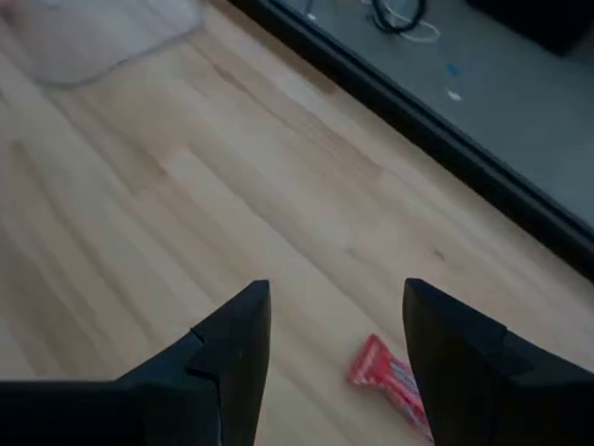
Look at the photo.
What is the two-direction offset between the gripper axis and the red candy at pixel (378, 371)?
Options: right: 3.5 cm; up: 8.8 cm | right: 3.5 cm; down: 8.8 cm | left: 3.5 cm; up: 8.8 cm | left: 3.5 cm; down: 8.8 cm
right: 3.5 cm; down: 8.8 cm
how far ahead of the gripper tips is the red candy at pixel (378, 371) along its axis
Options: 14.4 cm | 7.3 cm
7.3 cm
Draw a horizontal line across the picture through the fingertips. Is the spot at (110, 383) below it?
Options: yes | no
yes
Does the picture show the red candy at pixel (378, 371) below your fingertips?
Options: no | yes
yes
